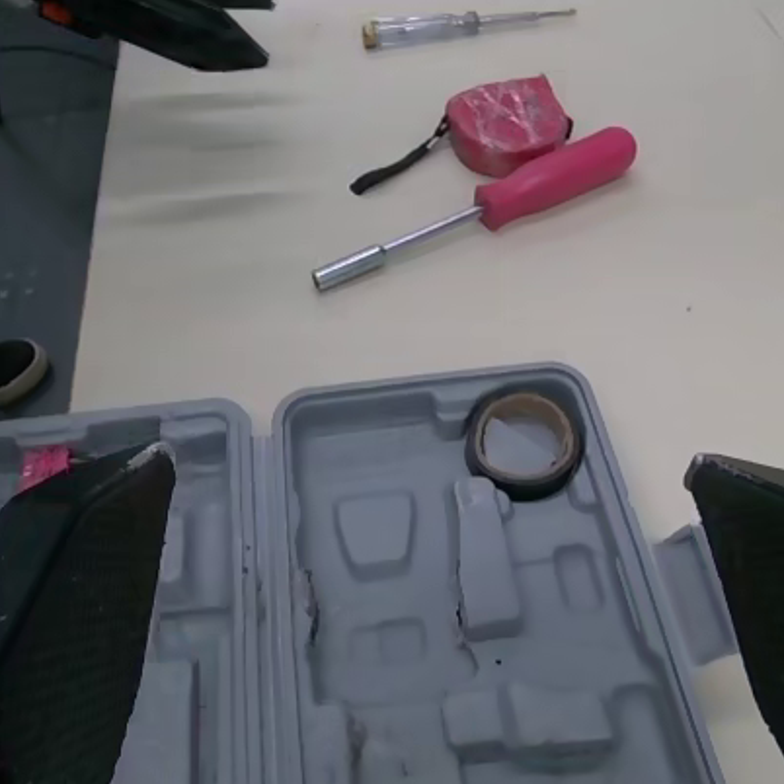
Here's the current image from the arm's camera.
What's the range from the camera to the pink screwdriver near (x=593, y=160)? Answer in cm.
The camera is 35.5 cm from the pink screwdriver near (x=593, y=160).
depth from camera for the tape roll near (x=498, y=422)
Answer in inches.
Somewhere near 11.4 in.
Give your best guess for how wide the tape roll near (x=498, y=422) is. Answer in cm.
Best guess: 4.1 cm.
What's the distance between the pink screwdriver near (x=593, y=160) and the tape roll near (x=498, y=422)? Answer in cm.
Around 14.9 cm, point to point.
